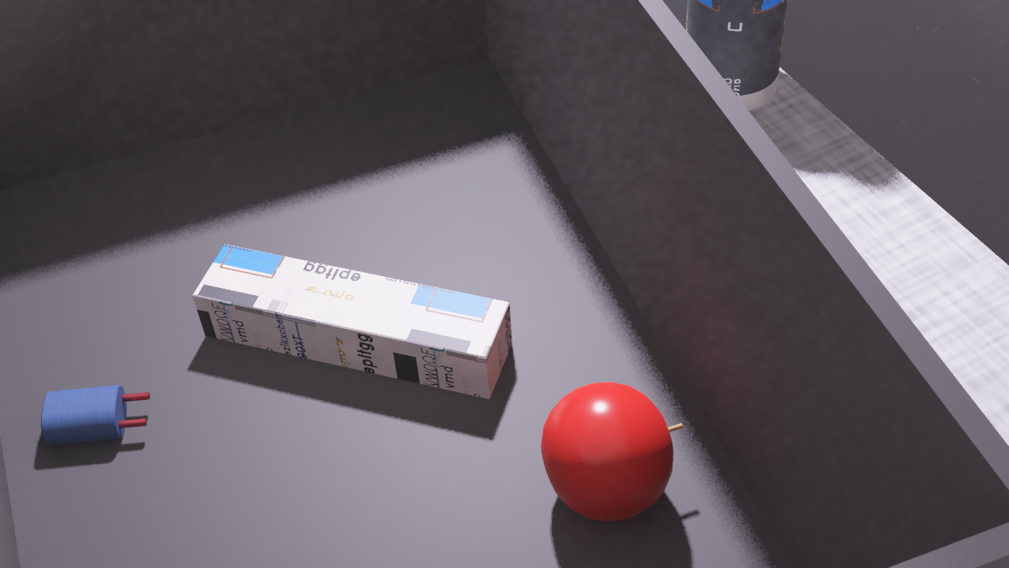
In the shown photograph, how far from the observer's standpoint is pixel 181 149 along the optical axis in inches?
37.71

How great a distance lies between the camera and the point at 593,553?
0.725 m

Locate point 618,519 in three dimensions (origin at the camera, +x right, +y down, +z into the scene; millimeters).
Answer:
(59, 122, 716)

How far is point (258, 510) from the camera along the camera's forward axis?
0.753 metres

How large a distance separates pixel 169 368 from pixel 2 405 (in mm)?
98

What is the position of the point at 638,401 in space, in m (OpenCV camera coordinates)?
(0.069, 0.060, 0.708)

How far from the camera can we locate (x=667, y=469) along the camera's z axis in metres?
0.706

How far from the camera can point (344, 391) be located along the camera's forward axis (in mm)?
806

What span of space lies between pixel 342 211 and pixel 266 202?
53 mm

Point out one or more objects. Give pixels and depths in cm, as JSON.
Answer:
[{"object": "plug", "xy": [87, 414], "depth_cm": 77.6}]

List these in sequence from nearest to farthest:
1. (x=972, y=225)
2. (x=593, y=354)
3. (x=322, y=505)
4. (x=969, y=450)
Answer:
(x=969, y=450)
(x=322, y=505)
(x=593, y=354)
(x=972, y=225)

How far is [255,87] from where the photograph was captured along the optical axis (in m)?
0.954

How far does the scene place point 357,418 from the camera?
0.792 meters

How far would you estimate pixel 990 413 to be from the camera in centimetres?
77.7

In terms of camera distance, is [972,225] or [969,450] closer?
[969,450]

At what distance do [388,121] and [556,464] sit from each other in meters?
0.352
